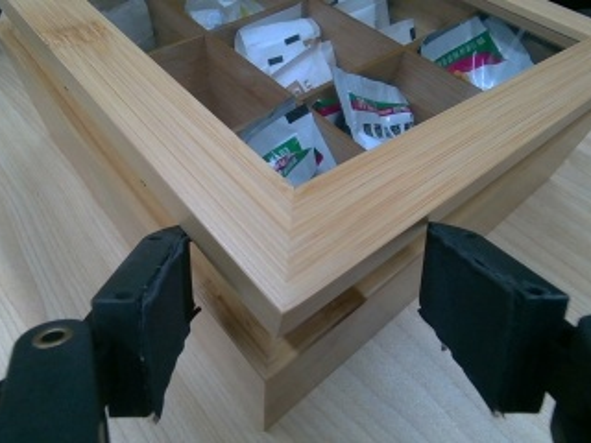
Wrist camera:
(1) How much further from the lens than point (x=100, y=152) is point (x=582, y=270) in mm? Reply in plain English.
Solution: The depth of point (x=582, y=270) exceeds that of point (x=100, y=152) by 81 mm.
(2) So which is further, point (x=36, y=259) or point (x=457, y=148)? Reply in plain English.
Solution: Of the two, point (x=36, y=259) and point (x=457, y=148), the farther is point (x=36, y=259).
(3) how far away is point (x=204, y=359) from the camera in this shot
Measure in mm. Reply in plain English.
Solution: The range from the camera to point (x=204, y=359) is 175 mm.
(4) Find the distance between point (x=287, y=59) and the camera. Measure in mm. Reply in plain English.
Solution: Point (x=287, y=59) lies at roughly 209 mm from the camera.
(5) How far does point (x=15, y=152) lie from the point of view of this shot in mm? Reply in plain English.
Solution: Seen from the camera, point (x=15, y=152) lies at a depth of 241 mm.
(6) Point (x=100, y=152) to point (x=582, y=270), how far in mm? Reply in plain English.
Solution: The distance from point (x=100, y=152) to point (x=582, y=270) is 240 mm.
